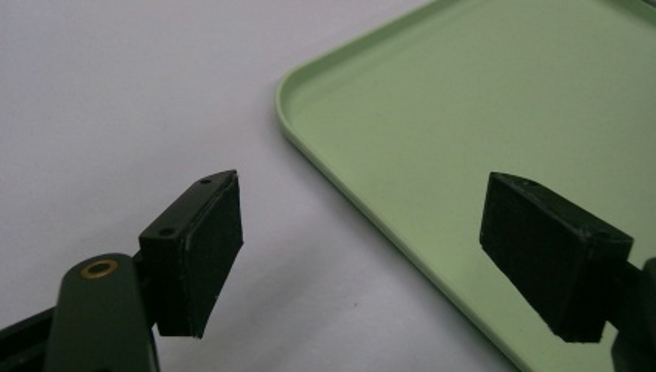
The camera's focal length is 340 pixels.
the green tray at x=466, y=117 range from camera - 8 inches
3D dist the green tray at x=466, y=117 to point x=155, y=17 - 8 inches
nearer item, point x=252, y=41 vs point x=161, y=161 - point x=161, y=161
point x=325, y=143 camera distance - 7 inches
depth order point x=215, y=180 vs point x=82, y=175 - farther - point x=82, y=175
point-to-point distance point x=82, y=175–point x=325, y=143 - 5 inches
